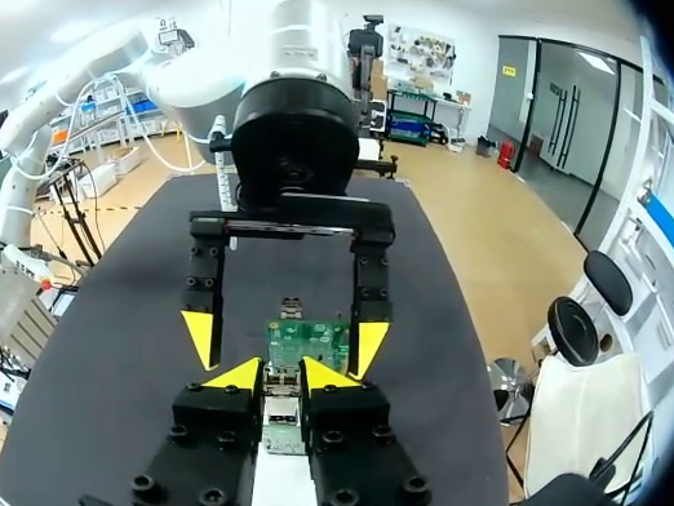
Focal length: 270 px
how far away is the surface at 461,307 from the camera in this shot 40.0 centimeters
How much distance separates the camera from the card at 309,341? 19.6 centimeters
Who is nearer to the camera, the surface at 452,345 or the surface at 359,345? the surface at 359,345
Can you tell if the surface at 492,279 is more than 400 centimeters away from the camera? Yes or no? no
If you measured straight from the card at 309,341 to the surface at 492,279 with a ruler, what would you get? 177.5 centimeters
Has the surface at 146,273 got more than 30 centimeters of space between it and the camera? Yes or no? yes
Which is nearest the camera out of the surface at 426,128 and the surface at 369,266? the surface at 369,266
